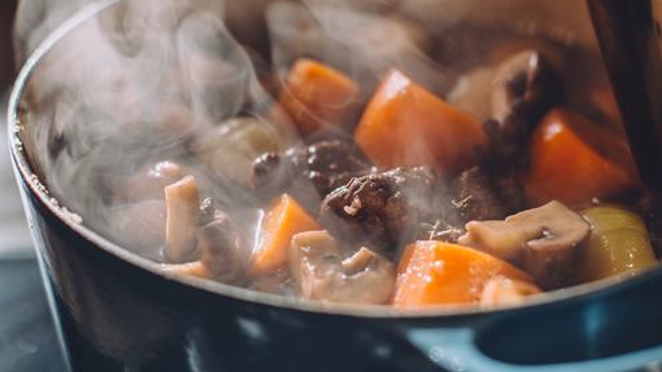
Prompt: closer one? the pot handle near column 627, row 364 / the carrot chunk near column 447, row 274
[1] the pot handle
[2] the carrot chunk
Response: 1

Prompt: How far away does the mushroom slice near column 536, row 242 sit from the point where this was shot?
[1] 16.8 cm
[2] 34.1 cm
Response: 2

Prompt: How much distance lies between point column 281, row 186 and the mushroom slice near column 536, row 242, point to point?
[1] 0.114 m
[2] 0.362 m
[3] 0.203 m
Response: 1

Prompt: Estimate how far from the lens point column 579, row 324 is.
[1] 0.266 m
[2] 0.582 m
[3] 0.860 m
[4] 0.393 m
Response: 1

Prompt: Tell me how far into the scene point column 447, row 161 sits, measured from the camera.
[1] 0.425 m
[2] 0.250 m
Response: 1

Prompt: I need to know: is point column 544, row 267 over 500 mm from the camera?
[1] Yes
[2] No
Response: 2

